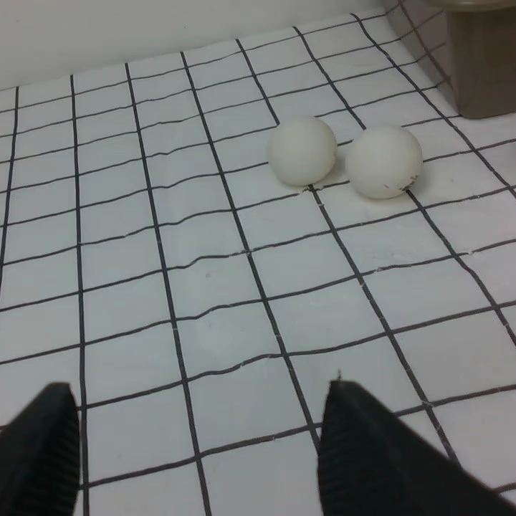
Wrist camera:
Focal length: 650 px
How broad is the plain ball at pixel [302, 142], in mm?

40 mm

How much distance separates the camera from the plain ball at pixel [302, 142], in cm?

37 cm

